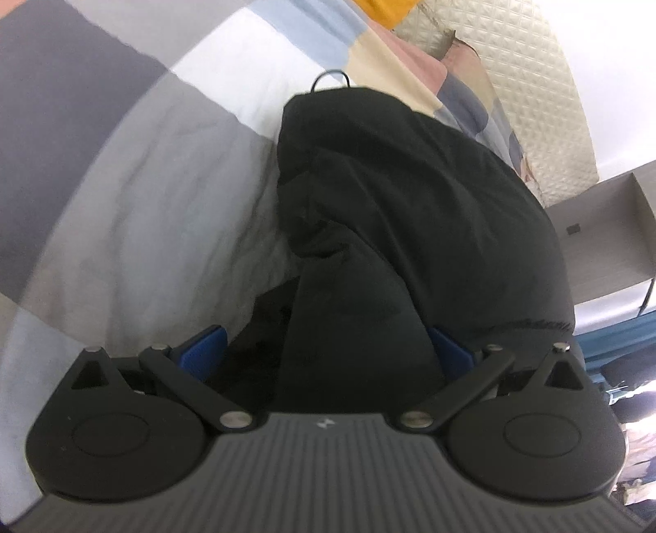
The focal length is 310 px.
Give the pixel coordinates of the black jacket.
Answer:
(410,213)

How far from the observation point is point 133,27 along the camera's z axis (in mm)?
102

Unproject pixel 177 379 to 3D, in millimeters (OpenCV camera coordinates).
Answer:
(-41, 34, 74)

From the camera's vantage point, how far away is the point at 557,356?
2.96 inches

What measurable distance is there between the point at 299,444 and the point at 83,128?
125 millimetres

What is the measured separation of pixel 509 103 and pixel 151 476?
1.13 metres

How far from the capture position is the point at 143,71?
0.344ft

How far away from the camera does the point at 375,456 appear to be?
0.05 meters

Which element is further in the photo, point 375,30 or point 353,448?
point 375,30

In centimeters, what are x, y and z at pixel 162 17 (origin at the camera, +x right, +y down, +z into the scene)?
(-9.3, -13.8, 11.7)

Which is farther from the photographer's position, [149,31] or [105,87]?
[149,31]

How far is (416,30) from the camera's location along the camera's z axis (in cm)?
64.7

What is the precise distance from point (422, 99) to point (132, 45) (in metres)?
0.45

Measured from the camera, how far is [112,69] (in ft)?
0.30

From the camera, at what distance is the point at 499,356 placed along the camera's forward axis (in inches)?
3.24

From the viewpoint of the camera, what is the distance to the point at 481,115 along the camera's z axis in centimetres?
58.0

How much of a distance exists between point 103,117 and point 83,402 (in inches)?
4.01
